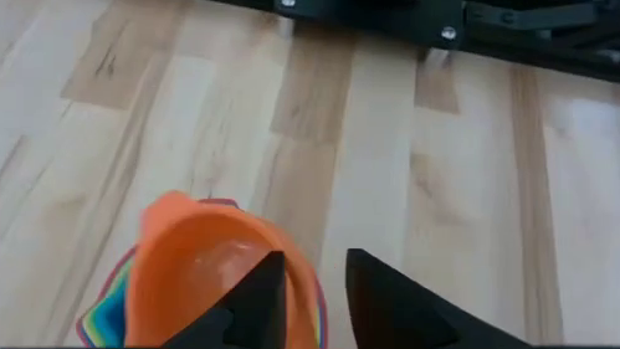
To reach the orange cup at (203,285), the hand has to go left.
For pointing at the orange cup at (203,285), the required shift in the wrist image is down.
